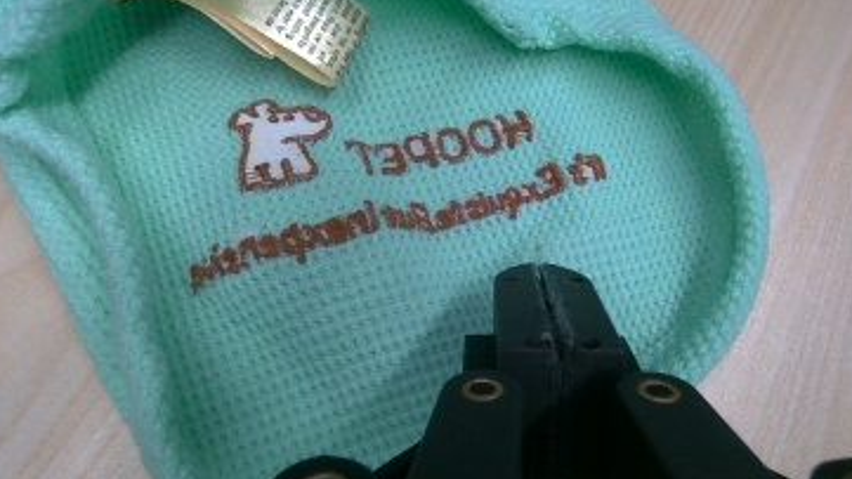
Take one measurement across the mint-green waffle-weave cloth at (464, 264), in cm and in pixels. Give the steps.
Actual size ≈ 15.6 cm
Edges: (50, 264), (761, 264)
Apparent size = 761 - 50 = 711 px
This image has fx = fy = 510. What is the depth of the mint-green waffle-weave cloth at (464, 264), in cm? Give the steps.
Distance = focal length × actual size / apparent size = 510 × 15.6 / 711 = 11.2 cm
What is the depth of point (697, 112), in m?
0.127
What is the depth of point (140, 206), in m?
0.110
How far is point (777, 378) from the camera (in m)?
0.119
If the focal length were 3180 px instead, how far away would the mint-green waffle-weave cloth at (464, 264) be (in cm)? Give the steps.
Distance = focal length × actual size / apparent size = 3180 × 15.6 / 711 = 69.8 cm
